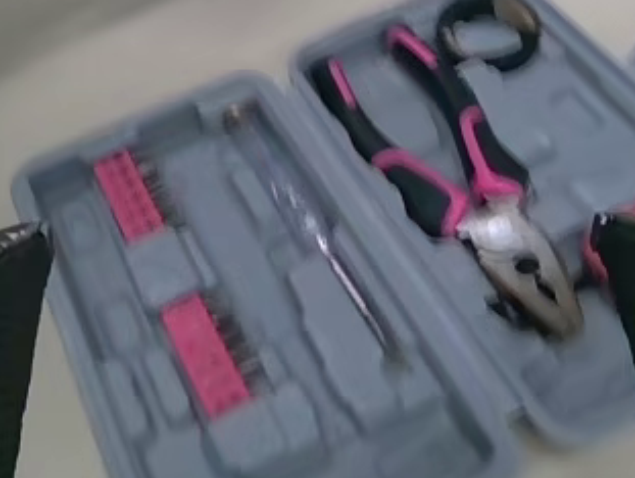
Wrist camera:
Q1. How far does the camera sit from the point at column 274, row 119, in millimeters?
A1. It's 343 millimeters away.

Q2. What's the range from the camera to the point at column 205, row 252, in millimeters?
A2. The camera is 315 millimeters from the point at column 205, row 252.

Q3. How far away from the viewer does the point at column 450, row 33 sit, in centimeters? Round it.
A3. Close to 37 centimeters.

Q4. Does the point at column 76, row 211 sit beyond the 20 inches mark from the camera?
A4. no

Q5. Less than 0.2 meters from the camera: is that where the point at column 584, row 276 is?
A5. no

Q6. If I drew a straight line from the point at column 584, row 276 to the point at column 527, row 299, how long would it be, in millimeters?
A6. About 28 millimeters.

